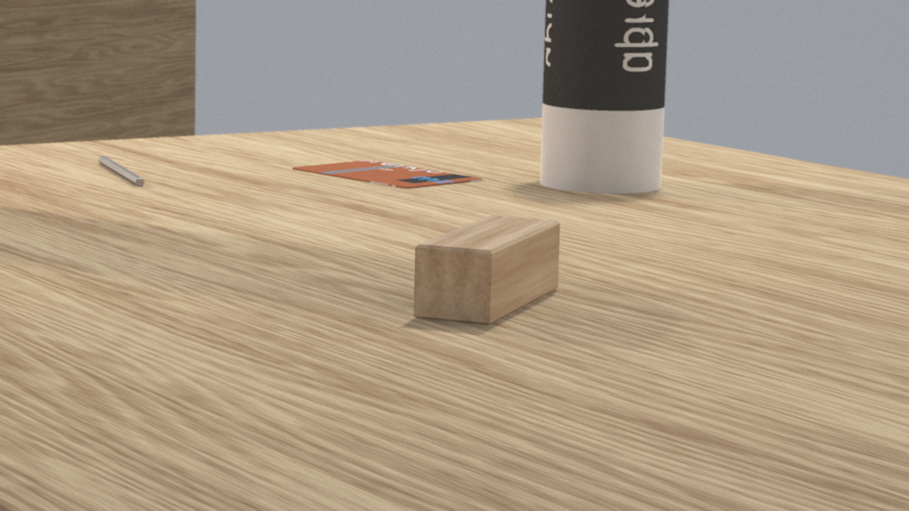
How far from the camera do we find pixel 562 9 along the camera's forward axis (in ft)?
3.784

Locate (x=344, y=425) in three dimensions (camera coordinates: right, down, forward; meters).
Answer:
(-0.031, 0.048, 0.678)

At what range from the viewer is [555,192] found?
115.5 cm

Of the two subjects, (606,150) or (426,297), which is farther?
(606,150)

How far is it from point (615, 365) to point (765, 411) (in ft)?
0.239

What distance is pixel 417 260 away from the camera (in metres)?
0.832

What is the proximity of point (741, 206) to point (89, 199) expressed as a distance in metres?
0.303

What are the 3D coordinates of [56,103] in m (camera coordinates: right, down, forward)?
(-0.967, -0.370, 5.822)

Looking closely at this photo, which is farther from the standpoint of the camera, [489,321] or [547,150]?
[547,150]

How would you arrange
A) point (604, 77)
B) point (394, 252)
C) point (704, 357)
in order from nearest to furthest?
point (704, 357) < point (394, 252) < point (604, 77)

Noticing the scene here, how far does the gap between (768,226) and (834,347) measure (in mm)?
265

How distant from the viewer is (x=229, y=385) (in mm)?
725

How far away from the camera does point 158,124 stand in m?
6.240

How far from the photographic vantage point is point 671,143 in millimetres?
1365

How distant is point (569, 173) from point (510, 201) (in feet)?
0.165

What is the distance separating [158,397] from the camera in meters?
0.706

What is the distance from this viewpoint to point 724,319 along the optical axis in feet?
2.789
